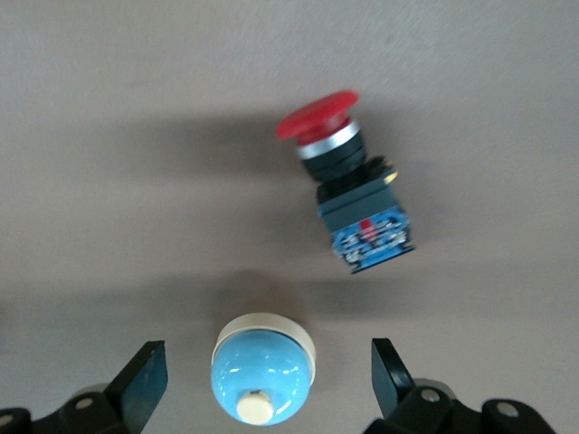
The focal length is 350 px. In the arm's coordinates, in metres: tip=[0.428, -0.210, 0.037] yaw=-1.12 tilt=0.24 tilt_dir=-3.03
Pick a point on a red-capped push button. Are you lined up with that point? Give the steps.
Red-capped push button: at (354, 193)
Where the gripper would land: (278, 292)
Offset right in the image ≈ 0.038 m
Offset up in the image ≈ 0.069 m
Image right, in the arm's axes = (cos(yaw), sin(yaw)) = (cos(-1.12), sin(-1.12)) = (0.436, -0.900)
Image up, in the arm's axes = (-sin(yaw), cos(yaw)) = (0.900, 0.436)
Move = offset right · image right + offset up · image up = 0.038 · (0.436, -0.900) + 0.069 · (0.900, 0.436) = (0.079, -0.004) m
Target = tip + move = (0.428, -0.210) + (0.079, -0.004) = (0.507, -0.214) m
Length of the move = √(0.079² + (-0.004)²) = 0.079 m
Lined up (within 0.02 m)? 0.079 ≥ 0.02, so no
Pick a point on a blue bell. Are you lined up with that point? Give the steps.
Blue bell: at (264, 370)
Where the gripper would land: (278, 292)
Offset right in the image ≈ -0.005 m
Offset up in the image ≈ -0.028 m
Image right, in the arm's axes = (cos(yaw), sin(yaw)) = (cos(-1.12), sin(-1.12)) = (0.436, -0.900)
Image up, in the arm's axes = (-sin(yaw), cos(yaw)) = (0.900, 0.436)
Move = offset right · image right + offset up · image up = -0.005 · (0.436, -0.900) + (-0.028) · (0.900, 0.436) = (-0.027, -0.008) m
Target = tip + move = (0.428, -0.210) + (-0.027, -0.008) = (0.401, -0.218) m
Length of the move = √((-0.027)² + (-0.008)²) = 0.028 m
Lined up (within 0.02 m)? 0.028 ≥ 0.02, so no
